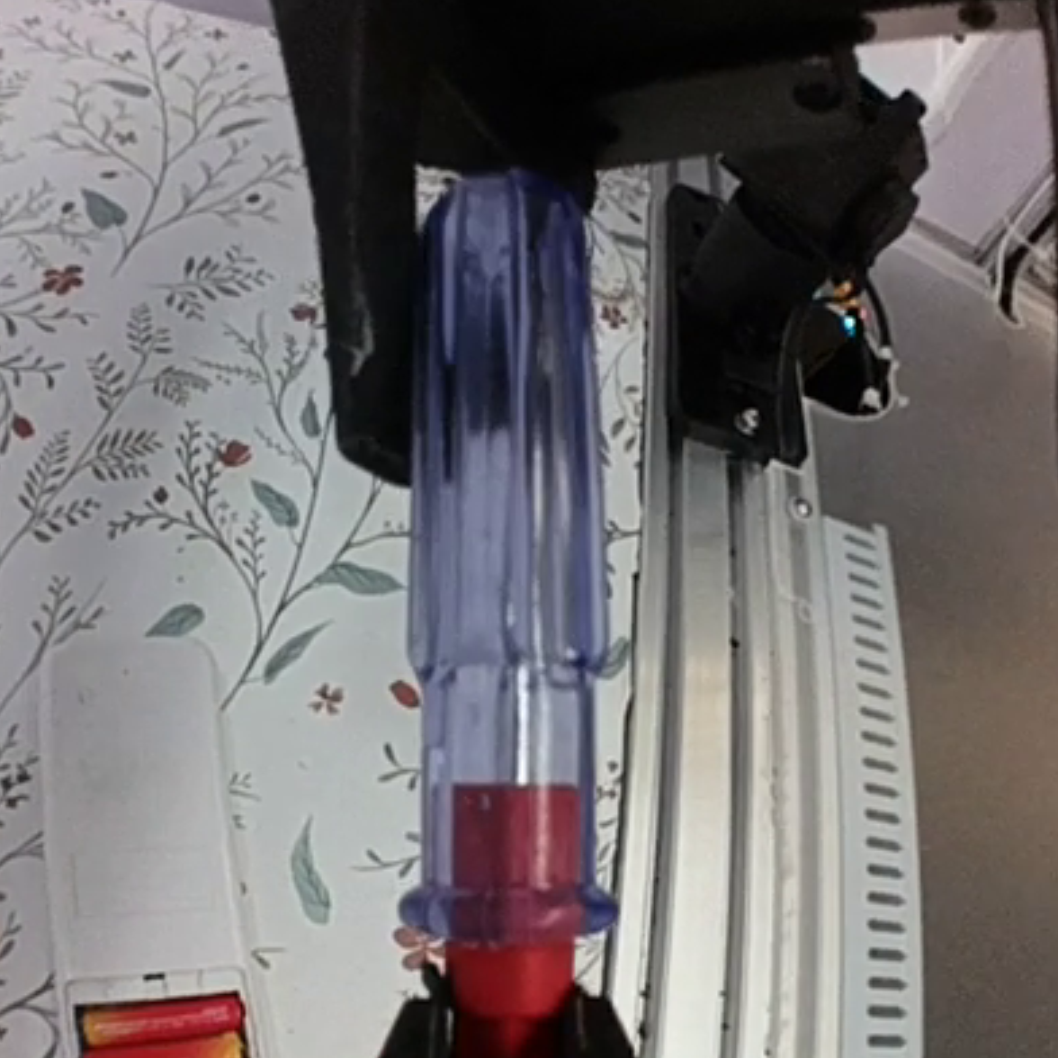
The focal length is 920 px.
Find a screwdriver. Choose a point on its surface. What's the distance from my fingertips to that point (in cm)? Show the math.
Where the fingertips would meet: pixel (504, 1033), depth: about 9.4 cm
Screwdriver: pixel (506, 560), depth: about 9.7 cm
Forward = object depth - fingertip depth = 9.7 - 9.4 = 0.3 cm
Right of the fingertips: about 0.0 cm
Down from the fingertips: about -5.3 cm
Distance = sqrt(forward^2 + right^2 + down^2) = sqrt(0.3^2 + 0.0^2 + (-5.3)^2) = 5.3 cm
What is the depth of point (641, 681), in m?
0.327
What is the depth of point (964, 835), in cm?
33.4
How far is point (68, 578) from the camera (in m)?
0.276
